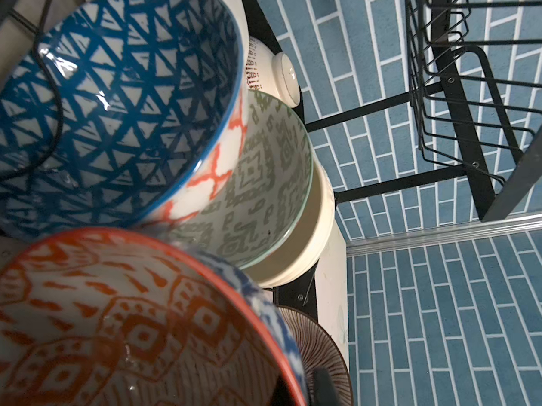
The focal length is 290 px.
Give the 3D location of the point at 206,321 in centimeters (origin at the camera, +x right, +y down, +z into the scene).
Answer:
(-2.7, 4.8, 12.5)

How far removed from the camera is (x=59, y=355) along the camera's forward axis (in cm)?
11.8

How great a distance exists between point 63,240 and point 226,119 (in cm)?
5.7

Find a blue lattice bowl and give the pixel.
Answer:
(113,117)

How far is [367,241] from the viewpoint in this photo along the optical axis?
2.762 ft

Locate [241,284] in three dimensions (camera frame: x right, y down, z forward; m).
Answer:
(-0.007, 0.020, 0.076)

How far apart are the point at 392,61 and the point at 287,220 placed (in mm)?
440

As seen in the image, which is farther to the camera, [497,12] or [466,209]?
[466,209]

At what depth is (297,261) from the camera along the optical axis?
0.637ft

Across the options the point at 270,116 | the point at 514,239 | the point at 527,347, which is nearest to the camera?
the point at 270,116

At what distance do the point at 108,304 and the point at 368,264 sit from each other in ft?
2.62

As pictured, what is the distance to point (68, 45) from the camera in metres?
0.15

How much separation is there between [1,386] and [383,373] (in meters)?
0.71

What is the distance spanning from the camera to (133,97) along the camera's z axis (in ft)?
0.55

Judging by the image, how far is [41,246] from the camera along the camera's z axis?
0.287ft

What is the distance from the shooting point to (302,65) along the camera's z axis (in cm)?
51.5

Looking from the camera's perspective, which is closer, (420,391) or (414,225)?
(420,391)

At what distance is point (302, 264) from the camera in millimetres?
200
